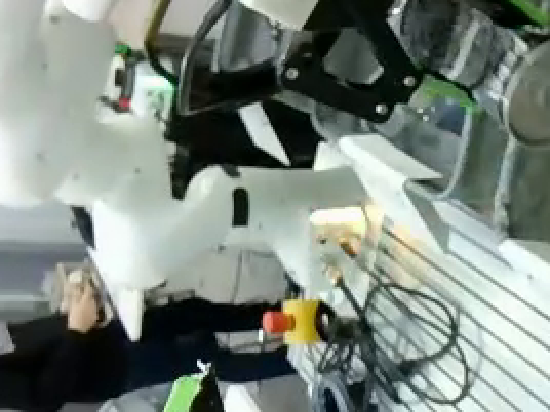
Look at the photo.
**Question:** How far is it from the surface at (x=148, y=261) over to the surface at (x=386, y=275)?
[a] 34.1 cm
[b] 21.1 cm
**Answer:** a

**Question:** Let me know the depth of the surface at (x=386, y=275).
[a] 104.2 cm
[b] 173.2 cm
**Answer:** a

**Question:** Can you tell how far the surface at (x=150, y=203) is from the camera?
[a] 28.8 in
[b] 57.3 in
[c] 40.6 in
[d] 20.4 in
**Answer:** c

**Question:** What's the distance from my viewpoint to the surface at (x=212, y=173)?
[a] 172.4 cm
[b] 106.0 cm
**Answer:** b

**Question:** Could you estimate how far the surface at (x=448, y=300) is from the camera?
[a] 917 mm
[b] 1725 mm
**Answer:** a

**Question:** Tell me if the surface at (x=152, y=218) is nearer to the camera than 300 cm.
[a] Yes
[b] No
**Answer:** a

